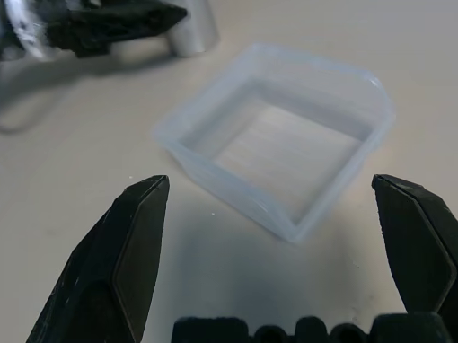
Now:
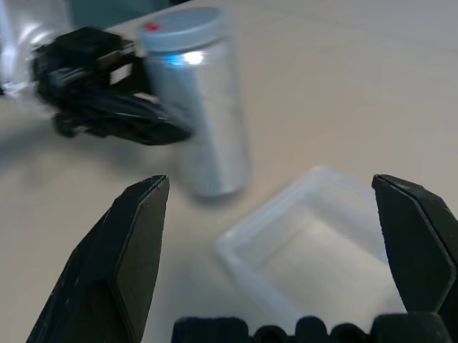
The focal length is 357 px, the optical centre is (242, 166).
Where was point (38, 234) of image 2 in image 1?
[4, 179]
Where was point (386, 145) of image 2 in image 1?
[342, 25]
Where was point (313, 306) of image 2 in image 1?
[270, 184]
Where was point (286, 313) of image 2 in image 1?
[244, 196]
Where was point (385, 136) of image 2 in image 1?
[341, 18]
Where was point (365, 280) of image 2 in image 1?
[321, 152]
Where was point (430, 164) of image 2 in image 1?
[387, 34]
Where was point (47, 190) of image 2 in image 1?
[8, 139]
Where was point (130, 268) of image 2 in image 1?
on the gripper
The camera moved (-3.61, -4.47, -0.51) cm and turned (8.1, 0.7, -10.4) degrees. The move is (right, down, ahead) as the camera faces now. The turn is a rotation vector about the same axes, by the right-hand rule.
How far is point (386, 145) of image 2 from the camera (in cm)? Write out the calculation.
Same point in image 1: (342, 25)
Lens distortion: small
With the camera's turn undone = (342, 25) rotated by (-8.1, -0.7, 10.4) degrees = (352, 99)
Shift in y = 99 - 145 = -46 px
Pixels from centre = 99 - 166 = -67 px
Depth = (focal length × move down - pixels from centre × move ahead) / shift = (357 × (-4.47) - (-67) × (-0.51)) / (-46) = (-1595.79 - 34.17) / (-46) = -1629.96 / (-46) = 35.4 cm
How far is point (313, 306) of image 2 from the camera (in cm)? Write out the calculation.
Same point in image 1: (270, 184)
Lens distortion: small
With the camera's turn undone = (270, 184) rotated by (-8.1, -0.7, 10.4) degrees = (258, 239)
Shift in y = 239 - 306 = -67 px
Pixels from centre = 239 - 166 = 73 px
Depth = (focal length × move down - pixels from centre × move ahead) / shift = (357 × (-4.47) - 73 × (-0.51)) / (-67) = (-1595.79 - (-37.23)) / (-67) = -1558.56 / (-67) = 23.3 cm
